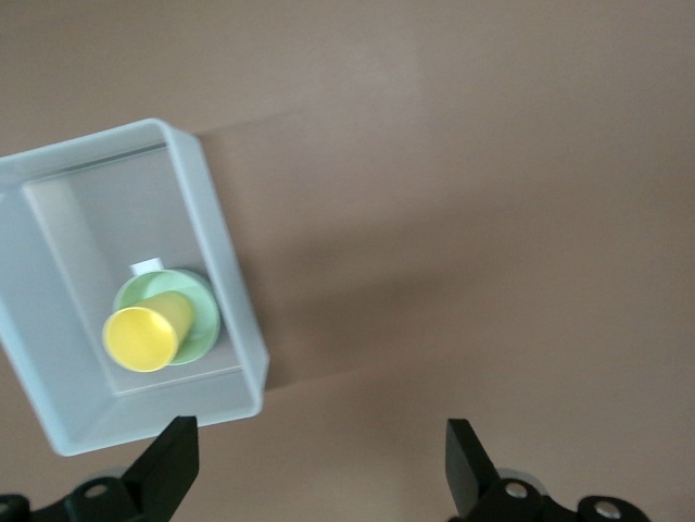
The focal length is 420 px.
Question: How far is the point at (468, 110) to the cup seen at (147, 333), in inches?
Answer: 17.2 in

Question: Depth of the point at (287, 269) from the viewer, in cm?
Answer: 52.6 cm

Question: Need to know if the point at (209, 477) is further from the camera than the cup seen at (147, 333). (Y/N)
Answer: Y

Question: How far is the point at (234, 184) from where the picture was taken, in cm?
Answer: 49.8 cm

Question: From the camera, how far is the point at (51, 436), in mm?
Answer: 465 mm

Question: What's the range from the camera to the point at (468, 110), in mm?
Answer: 478 mm

